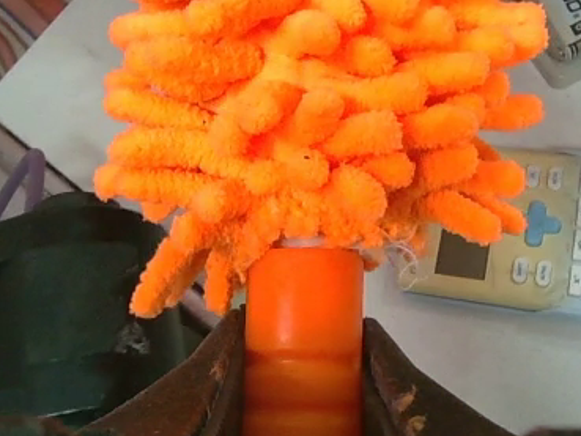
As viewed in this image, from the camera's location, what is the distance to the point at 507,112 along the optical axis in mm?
127

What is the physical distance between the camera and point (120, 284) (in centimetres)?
19.3

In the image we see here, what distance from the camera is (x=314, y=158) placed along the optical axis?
113 millimetres

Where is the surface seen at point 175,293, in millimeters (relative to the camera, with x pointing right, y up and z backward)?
(-24, -16, -132)

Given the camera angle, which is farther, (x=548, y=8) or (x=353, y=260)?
(x=548, y=8)

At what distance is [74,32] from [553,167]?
32.4 centimetres

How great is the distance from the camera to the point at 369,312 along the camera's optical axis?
0.30 m

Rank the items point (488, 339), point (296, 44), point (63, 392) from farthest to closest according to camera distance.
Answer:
point (488, 339) > point (63, 392) > point (296, 44)

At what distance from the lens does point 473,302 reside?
28.9 centimetres

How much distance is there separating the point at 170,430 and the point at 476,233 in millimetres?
75

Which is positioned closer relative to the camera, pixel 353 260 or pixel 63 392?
pixel 353 260

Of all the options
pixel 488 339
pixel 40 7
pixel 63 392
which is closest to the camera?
pixel 63 392

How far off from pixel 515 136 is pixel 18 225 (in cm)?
23.6

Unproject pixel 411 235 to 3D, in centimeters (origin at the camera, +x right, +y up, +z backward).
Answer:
(2.5, -0.4, -12.9)

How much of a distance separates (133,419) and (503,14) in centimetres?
10.1

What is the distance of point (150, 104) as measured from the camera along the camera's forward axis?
122mm

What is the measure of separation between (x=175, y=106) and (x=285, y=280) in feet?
0.13

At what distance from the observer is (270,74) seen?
11.8 centimetres

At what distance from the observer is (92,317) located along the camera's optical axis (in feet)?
0.60

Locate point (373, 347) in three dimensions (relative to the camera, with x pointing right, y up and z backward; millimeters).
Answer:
(16, -25, -118)

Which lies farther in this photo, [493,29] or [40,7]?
[40,7]

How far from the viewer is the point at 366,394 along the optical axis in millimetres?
106

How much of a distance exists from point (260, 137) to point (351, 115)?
17 millimetres
